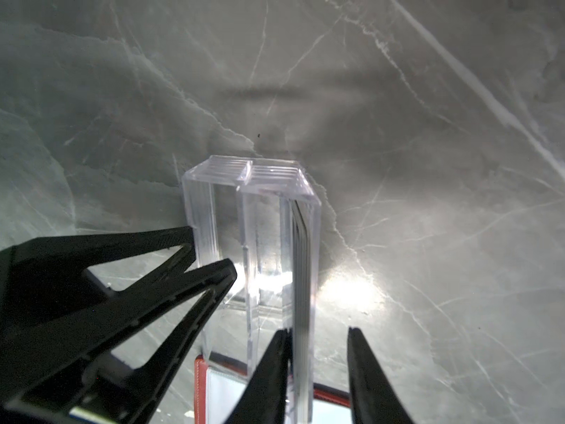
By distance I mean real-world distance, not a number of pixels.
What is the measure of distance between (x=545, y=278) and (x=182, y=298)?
193 millimetres

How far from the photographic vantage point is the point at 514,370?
137 millimetres

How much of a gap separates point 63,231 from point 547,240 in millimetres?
334

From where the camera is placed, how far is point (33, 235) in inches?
9.02

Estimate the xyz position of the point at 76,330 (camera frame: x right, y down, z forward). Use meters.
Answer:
(-0.070, 0.038, 0.095)

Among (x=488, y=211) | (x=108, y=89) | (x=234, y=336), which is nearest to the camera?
(x=488, y=211)

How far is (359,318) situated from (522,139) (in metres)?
0.136

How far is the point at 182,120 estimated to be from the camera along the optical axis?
15.7 centimetres

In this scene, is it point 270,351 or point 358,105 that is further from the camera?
point 358,105

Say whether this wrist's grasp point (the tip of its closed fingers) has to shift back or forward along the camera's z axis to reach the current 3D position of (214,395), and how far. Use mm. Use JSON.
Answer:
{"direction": "back", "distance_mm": 28}

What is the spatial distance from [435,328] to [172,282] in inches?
6.20

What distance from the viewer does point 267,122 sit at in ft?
0.462

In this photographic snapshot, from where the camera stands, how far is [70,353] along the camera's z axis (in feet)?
0.295

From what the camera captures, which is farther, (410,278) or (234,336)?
(234,336)

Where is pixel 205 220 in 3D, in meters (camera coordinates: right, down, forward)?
(-0.050, 0.005, 0.170)

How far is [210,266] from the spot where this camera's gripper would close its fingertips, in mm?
61

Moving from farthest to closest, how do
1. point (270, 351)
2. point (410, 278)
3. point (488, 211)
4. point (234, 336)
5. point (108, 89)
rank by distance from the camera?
point (234, 336)
point (108, 89)
point (410, 278)
point (488, 211)
point (270, 351)

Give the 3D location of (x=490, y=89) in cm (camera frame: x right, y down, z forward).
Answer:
(10.2, -5.6, 10.2)

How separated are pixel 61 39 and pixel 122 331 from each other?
17.5 cm

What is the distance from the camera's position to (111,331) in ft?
0.318

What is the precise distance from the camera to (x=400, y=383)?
0.166 meters

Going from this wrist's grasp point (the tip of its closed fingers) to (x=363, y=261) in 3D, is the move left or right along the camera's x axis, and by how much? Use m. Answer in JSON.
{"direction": "right", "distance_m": 0.040}

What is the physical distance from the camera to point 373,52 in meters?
0.114

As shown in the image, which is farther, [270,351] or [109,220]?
[109,220]

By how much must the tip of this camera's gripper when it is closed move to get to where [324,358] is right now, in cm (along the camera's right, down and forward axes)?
(2.0, 5.5, 8.4)

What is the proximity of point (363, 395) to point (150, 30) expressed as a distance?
0.193 m

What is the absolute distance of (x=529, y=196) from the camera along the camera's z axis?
109 millimetres
